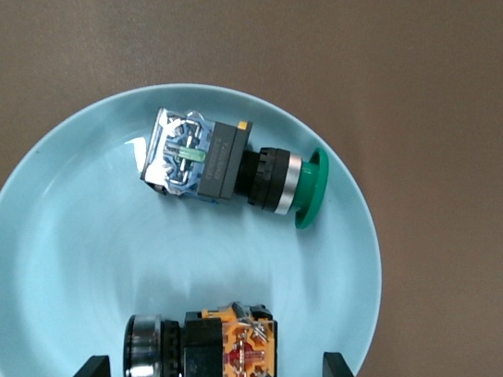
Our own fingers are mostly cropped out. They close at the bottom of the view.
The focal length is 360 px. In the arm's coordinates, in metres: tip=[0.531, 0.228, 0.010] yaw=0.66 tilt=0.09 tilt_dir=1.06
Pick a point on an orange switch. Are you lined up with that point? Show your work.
Orange switch: at (202, 355)
Where the gripper would land: (219, 361)
Error right in the picture ≈ -0.006 m
Error up in the picture ≈ 0.006 m
Picture right, in the arm's axes = (cos(yaw), sin(yaw)) = (cos(0.66), sin(0.66)) = (0.790, 0.613)
Picture up, in the arm's axes = (-sin(yaw), cos(yaw)) = (-0.613, 0.790)
Move = error right × picture right + error up × picture up = -0.006 × (0.790, 0.613) + 0.006 × (-0.613, 0.790) = (-0.008, 0.001) m
Target = tip + move = (0.531, 0.228) + (-0.008, 0.001) = (0.523, 0.229) m
Distance to move = √((-0.008)² + 0.001²) = 0.008 m
Lined up (within 0.02 m)? 0.008 < 0.02, so yes
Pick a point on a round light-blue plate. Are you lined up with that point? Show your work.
Round light-blue plate: at (45, 268)
Where the gripper would land: (219, 361)
Error right in the picture ≈ -0.083 m
Error up in the picture ≈ 0.043 m
Picture right, in the arm's axes = (cos(yaw), sin(yaw)) = (cos(0.66), sin(0.66)) = (0.790, 0.613)
Picture up, in the arm's axes = (-sin(yaw), cos(yaw)) = (-0.613, 0.790)
Move = error right × picture right + error up × picture up = -0.083 × (0.790, 0.613) + 0.043 × (-0.613, 0.790) = (-0.092, -0.017) m
Target = tip + move = (0.531, 0.228) + (-0.092, -0.017) = (0.439, 0.211) m
Distance to move = √((-0.092)² + (-0.017)²) = 0.094 m
Lined up (within 0.02 m)? 0.094 ≥ 0.02, so no
